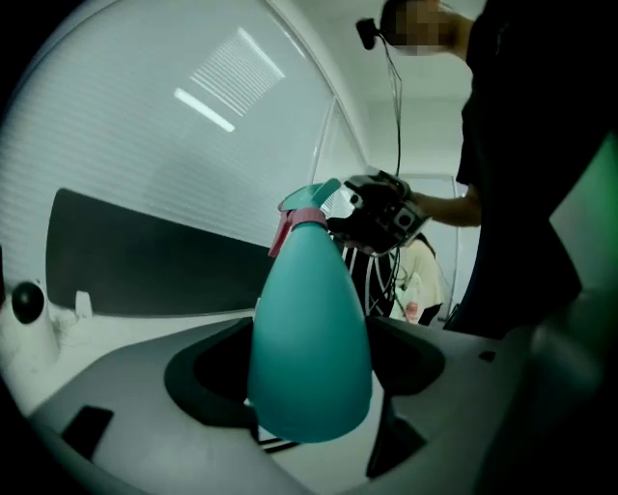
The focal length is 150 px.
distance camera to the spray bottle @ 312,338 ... 5.8 cm
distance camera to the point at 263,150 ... 51.5 cm
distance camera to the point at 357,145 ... 143.9 cm
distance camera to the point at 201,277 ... 34.7 cm
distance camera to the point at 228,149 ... 39.7 cm
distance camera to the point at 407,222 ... 20.1 cm
